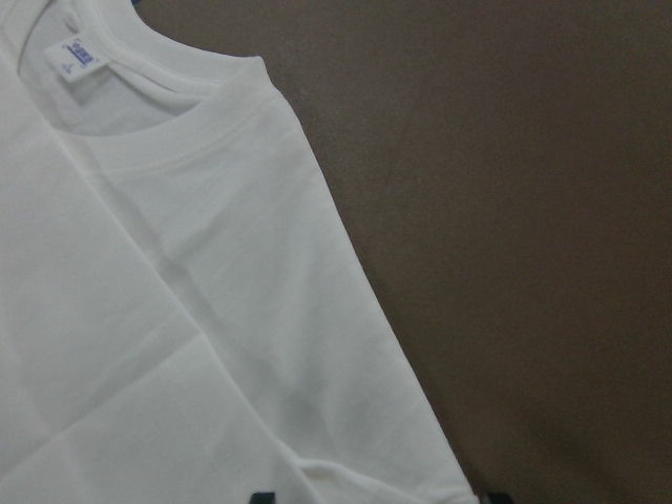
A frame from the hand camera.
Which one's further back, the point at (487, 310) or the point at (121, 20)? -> point at (121, 20)
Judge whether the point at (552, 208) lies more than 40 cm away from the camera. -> no
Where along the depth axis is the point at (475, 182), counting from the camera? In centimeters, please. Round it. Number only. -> 19
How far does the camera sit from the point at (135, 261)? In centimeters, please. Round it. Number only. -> 20
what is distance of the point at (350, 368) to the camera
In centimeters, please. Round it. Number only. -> 17
